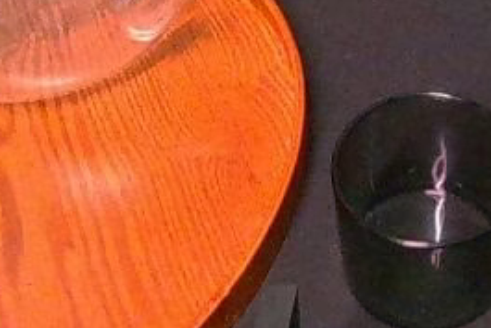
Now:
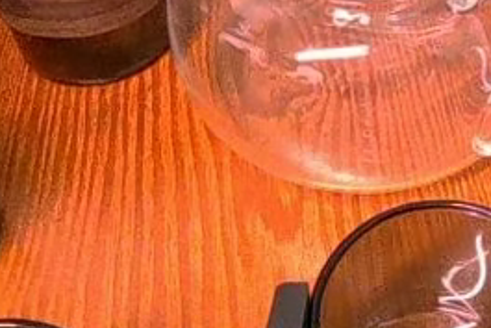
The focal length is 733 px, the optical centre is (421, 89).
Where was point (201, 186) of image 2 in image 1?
out of view
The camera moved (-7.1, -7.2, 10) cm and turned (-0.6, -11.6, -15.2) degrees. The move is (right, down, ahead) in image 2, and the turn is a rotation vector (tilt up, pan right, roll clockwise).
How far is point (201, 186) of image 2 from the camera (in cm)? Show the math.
Same point in image 1: out of view, so can't triangulate
Estimated depth ~ 27.1 cm
